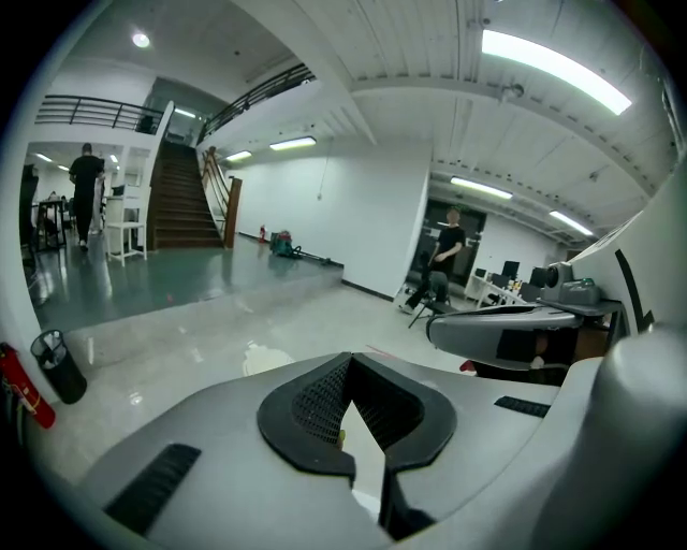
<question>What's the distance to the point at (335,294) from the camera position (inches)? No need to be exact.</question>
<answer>97 inches</answer>
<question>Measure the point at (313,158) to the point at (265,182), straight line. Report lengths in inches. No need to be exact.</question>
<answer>61 inches</answer>
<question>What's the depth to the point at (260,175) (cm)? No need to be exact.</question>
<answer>374 centimetres</answer>
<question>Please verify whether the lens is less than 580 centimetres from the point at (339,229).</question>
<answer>Yep</answer>
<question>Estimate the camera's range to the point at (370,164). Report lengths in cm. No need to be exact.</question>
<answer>258 centimetres</answer>
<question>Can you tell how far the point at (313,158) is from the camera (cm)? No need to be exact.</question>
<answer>302 centimetres</answer>
